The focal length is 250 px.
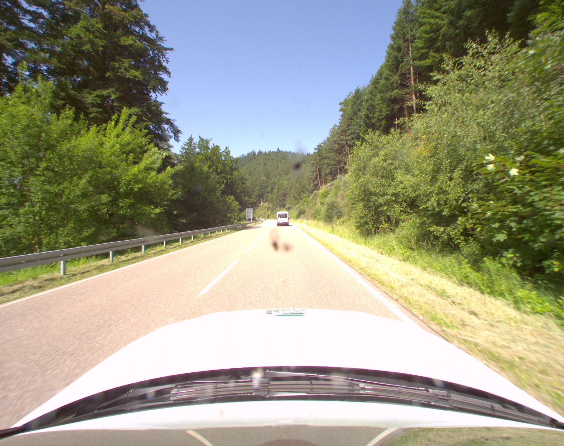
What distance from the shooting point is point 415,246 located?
29.5 ft

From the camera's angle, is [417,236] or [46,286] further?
[417,236]

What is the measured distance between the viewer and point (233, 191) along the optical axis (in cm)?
7484

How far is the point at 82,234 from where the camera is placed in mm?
10678

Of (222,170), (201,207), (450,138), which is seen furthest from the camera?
(222,170)

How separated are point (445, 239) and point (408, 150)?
631cm

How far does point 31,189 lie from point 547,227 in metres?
16.4

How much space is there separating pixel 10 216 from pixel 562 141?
17.2 m

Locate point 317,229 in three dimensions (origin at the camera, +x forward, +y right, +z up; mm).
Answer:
(27488, 3996, -712)

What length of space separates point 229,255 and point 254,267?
9.29ft

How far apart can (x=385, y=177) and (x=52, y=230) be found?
15.5m

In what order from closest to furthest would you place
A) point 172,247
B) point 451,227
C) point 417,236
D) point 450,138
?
point 450,138 → point 451,227 → point 417,236 → point 172,247

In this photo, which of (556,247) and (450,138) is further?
(450,138)

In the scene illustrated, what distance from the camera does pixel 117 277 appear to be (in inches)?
266

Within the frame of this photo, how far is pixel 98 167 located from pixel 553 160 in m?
14.6

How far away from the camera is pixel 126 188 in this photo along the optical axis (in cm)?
1628

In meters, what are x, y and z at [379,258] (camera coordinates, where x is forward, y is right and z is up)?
(8.71, 3.43, -1.22)

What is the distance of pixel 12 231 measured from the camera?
28.4ft

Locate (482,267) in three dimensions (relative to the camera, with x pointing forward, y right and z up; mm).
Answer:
(5073, 4079, -889)

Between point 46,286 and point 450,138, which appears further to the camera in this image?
point 450,138

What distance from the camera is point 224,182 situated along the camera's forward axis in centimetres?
6894

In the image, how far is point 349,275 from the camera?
6451mm

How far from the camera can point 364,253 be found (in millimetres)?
10069
